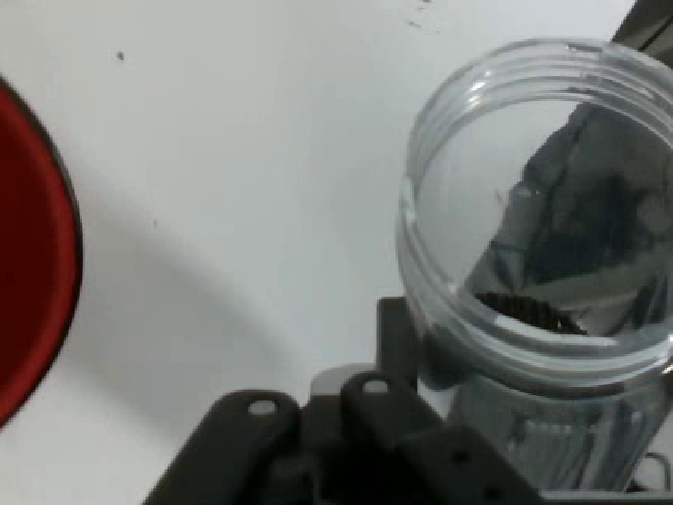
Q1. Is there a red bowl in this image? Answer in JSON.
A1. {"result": true}

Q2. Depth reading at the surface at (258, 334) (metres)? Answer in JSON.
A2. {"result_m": 0.415}

